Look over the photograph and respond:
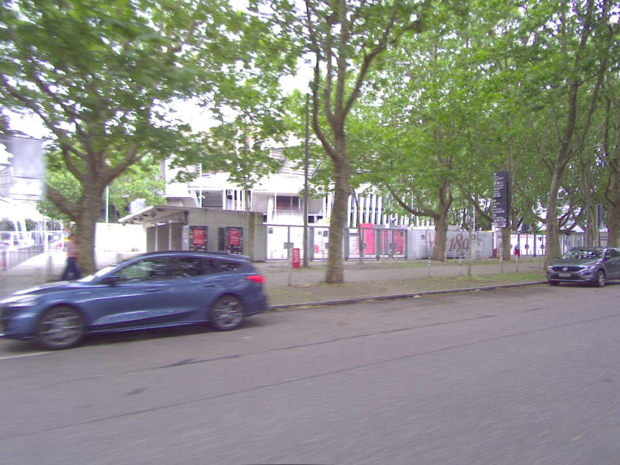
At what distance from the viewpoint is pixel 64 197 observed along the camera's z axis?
14730 millimetres

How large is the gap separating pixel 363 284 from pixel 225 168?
10706 millimetres

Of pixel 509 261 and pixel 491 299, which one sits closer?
pixel 491 299

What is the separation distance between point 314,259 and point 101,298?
20.1 meters

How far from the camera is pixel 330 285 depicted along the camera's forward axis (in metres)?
12.4

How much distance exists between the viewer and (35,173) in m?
7.58

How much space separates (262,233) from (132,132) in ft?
56.9

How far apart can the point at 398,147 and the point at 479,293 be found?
16.8ft

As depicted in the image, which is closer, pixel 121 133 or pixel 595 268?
pixel 121 133

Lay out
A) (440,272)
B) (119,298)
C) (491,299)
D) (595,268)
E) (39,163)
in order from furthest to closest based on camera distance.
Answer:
(440,272) > (595,268) > (491,299) > (39,163) > (119,298)

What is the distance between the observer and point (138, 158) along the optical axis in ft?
69.2

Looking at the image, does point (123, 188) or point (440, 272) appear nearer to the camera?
point (440, 272)

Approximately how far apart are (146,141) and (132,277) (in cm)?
487

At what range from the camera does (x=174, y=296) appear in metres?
6.55

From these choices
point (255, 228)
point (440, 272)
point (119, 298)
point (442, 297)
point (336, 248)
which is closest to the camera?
point (119, 298)

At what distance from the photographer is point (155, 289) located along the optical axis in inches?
252

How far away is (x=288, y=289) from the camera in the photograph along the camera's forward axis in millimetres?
11956

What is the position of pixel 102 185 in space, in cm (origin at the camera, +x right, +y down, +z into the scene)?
(-853, -188, 1525)

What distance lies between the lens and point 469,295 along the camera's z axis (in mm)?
11694

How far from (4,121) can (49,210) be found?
54.1m

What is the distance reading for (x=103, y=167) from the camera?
16403mm

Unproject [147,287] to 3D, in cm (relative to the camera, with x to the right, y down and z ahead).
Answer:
(-277, 89, 633)

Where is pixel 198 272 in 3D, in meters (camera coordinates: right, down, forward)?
(-2.08, 0.72, 7.01)
